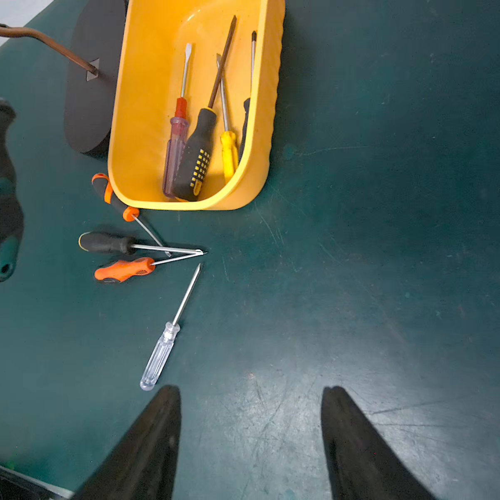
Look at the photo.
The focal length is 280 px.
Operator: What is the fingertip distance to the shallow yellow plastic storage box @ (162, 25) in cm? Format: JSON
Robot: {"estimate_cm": 37.3}
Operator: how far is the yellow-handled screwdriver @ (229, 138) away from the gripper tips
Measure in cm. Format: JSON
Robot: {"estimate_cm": 24.7}
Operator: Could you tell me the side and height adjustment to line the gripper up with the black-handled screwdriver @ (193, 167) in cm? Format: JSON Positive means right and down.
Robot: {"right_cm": -5.0, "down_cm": -2.5}
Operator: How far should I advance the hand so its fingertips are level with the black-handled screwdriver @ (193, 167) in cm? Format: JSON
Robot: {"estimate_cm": 23.4}
